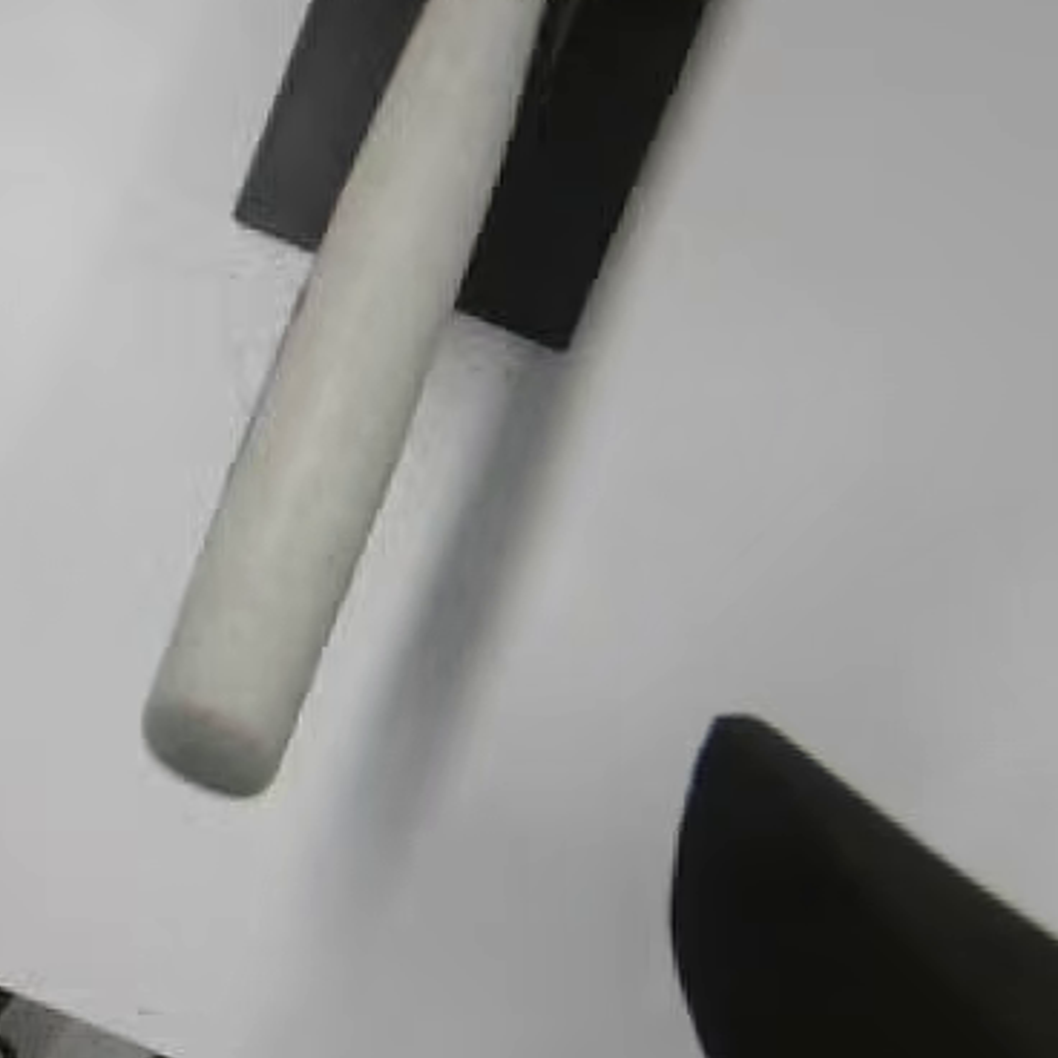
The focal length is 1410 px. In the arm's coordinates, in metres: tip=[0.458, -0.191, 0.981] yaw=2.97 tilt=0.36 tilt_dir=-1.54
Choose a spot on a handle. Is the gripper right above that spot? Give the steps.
Handle: at (337, 461)
Spot straight below the gripper: (363, 594)
Offset right in the picture: about 0.000 m
Offset up in the picture: about 0.033 m
Picture right, in the arm's axes = (cos(yaw), sin(yaw)) = (cos(2.97), sin(2.97)) = (-0.985, 0.171)
Picture up, in the arm's axes = (-sin(yaw), cos(yaw)) = (-0.171, -0.985)
Move = offset right * picture right + offset up * picture up = 0.000 * (-0.985, 0.171) + 0.033 * (-0.171, -0.985) = (-0.006, -0.033) m
Goal = tip + move = (0.458, -0.191) + (-0.006, -0.033) = (0.452, -0.224) m
Length of the move = sqrt((-0.006)^2 + (-0.033)^2) = 0.034 m
Lined up (within 0.02 m)? 0.034 >= 0.02, so no
